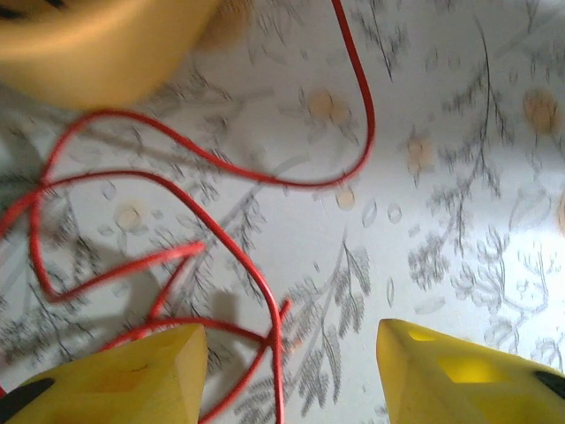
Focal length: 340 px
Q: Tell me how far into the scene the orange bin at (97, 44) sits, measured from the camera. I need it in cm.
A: 8.6 cm
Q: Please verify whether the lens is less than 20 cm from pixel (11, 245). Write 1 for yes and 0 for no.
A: 1
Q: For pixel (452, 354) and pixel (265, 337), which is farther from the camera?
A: pixel (265, 337)
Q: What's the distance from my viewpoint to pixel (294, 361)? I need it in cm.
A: 13.7 cm
